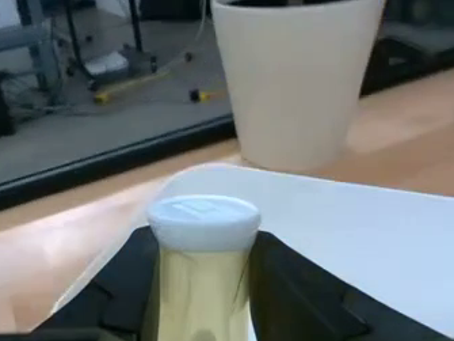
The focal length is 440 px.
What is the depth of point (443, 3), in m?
1.93
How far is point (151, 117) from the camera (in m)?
2.71
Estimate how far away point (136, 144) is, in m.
0.43
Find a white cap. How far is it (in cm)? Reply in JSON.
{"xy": [202, 223], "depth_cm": 9.5}
